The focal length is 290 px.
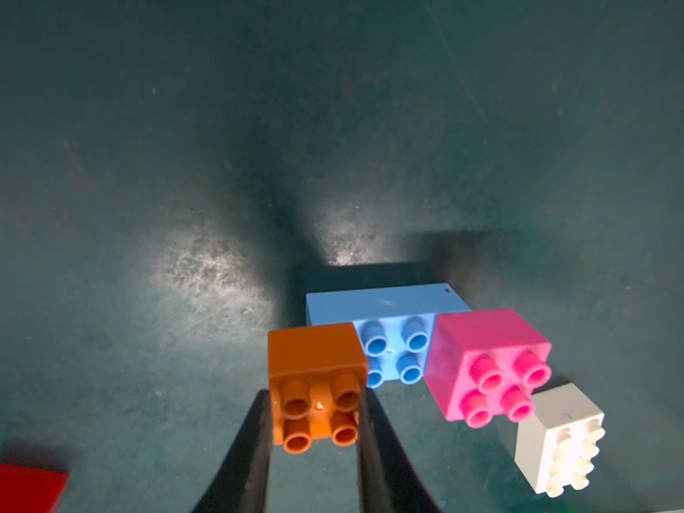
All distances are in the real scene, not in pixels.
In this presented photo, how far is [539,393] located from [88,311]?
0.727 ft

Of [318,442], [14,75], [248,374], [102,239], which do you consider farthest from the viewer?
[318,442]

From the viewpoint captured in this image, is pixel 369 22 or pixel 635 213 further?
pixel 635 213

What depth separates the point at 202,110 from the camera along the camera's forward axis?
8.1 centimetres

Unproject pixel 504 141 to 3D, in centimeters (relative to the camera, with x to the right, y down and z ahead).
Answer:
(5.5, -3.7, 10.5)

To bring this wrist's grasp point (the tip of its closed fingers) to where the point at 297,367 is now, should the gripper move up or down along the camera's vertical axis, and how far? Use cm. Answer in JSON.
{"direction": "up", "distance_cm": 2.0}

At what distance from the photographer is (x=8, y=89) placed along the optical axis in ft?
0.22

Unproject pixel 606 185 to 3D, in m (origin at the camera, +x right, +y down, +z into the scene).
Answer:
(0.101, -0.026, 0.121)

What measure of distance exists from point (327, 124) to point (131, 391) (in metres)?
0.13

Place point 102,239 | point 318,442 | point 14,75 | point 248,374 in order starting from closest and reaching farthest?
point 14,75 < point 102,239 < point 248,374 < point 318,442

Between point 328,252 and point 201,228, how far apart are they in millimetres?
46

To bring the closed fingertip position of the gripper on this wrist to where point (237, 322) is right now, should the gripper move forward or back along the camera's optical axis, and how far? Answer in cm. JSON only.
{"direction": "forward", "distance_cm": 1.9}

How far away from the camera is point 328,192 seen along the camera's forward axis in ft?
0.33

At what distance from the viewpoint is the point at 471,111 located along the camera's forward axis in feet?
0.32

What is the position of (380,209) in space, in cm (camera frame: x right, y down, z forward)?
(1.3, -1.6, 10.6)

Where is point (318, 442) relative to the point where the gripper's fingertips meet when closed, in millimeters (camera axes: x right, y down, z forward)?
(-4, 46, 63)

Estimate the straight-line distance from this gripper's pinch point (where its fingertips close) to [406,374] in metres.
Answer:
0.04

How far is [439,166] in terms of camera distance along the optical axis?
0.340 feet

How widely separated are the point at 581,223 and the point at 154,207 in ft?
0.53

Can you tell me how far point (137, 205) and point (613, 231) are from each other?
18.5cm

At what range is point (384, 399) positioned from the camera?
0.499 ft

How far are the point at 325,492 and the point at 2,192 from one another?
20.8 centimetres

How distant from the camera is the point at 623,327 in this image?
0.528 ft

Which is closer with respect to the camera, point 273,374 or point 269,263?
point 273,374

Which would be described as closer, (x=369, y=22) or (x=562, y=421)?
(x=369, y=22)

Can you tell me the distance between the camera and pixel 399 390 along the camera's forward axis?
5.95 inches

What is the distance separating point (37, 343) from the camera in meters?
0.10
